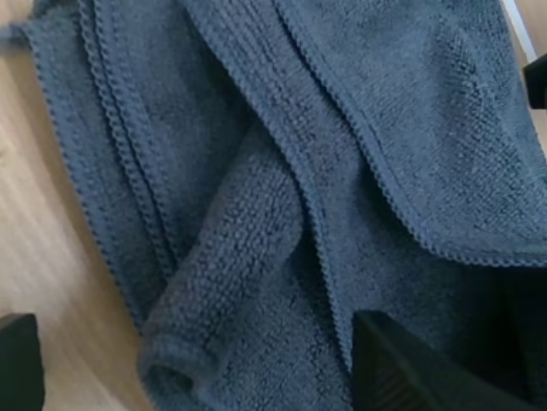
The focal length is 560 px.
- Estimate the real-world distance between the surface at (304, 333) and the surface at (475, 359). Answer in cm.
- about 6.6 cm
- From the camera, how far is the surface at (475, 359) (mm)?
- about 183 mm
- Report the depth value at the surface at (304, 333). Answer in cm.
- about 15.5 cm
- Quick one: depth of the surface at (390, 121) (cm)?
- about 16.1 cm
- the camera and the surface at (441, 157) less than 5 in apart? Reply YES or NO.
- NO
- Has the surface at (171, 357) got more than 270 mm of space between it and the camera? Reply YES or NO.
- NO
